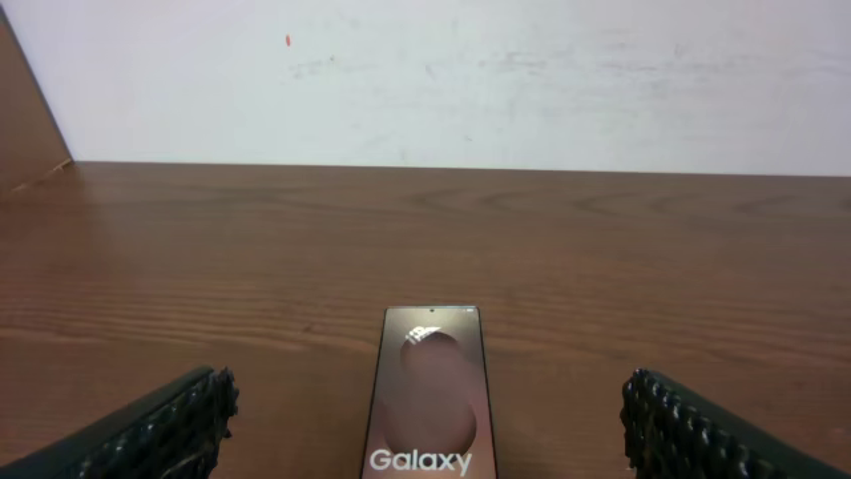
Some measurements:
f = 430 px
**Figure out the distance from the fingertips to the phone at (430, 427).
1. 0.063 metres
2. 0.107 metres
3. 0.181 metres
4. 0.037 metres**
3.

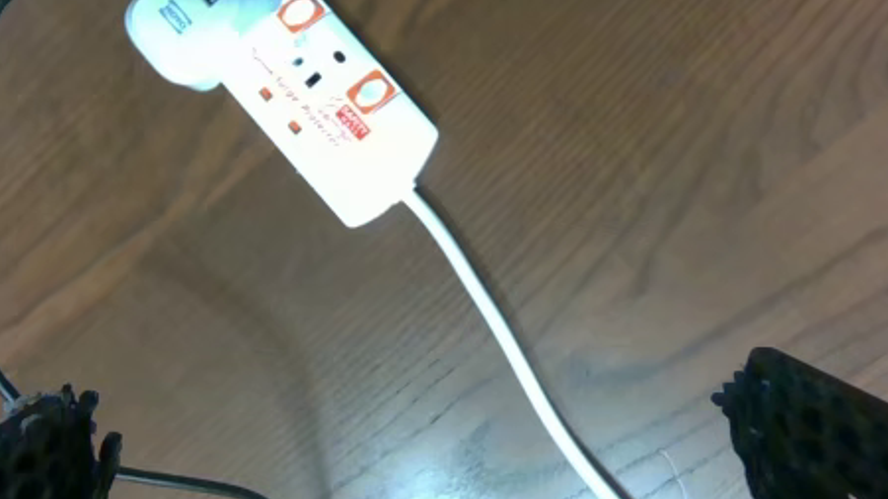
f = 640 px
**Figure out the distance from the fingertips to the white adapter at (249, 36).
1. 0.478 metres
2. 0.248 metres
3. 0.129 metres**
2.

